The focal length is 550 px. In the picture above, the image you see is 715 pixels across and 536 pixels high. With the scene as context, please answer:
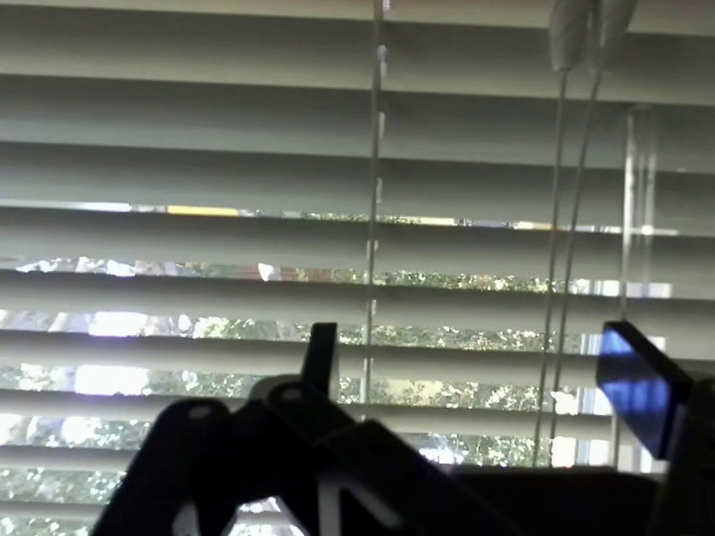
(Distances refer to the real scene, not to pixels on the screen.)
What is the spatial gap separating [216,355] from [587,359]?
13.0 centimetres

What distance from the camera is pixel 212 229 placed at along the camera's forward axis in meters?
0.18

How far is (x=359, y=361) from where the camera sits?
19.1 cm

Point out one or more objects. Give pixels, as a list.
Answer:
- clear wand [627,202]

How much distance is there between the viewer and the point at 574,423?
0.19 metres

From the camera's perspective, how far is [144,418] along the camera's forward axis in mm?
196

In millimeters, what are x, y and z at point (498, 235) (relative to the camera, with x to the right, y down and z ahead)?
(48, -11, 183)

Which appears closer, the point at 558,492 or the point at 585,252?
the point at 558,492

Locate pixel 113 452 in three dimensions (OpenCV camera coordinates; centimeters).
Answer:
(-8.7, 6.7, 19.8)

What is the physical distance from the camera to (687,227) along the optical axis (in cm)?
18.2

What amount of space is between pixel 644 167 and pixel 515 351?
0.07 meters

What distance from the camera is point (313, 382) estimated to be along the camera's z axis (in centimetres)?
12.5

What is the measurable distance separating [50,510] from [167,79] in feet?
0.52

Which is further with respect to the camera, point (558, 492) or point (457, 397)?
point (457, 397)

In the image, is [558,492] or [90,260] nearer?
[558,492]

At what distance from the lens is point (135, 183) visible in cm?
18.2

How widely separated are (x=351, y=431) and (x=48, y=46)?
0.16 m

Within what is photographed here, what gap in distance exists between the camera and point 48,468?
0.20 metres
